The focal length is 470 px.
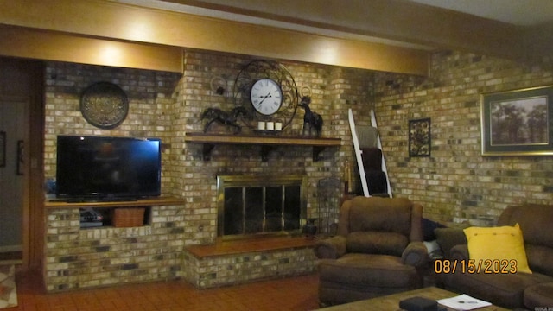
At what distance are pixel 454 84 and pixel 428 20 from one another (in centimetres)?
154

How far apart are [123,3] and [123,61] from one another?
1244mm

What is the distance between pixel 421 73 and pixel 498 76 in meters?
0.89

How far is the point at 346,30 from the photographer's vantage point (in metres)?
3.65

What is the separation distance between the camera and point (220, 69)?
5.47 meters

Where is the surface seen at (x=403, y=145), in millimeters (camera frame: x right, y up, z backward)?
(1589, 125, -5867)

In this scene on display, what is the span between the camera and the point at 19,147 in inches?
268

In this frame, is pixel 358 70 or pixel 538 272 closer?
pixel 538 272

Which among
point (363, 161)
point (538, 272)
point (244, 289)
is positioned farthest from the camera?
point (363, 161)

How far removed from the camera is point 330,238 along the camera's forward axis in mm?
4359

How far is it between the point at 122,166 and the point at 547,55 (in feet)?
14.4

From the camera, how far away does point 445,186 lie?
210 inches

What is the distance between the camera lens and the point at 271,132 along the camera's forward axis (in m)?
5.70

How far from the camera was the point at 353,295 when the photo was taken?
12.9 feet

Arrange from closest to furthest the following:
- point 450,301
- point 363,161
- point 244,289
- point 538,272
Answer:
point 450,301, point 538,272, point 244,289, point 363,161

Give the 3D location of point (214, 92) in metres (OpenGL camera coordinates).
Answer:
(-0.72, 0.73, -5.44)

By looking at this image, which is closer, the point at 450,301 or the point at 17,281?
the point at 450,301

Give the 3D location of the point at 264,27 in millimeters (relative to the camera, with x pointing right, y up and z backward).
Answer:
(-111, 1221, -4449)

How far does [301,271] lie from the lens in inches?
214

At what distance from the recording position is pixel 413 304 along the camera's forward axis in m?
2.67

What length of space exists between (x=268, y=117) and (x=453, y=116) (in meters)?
2.15

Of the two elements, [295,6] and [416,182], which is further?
[416,182]

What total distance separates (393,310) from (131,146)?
11.2 feet
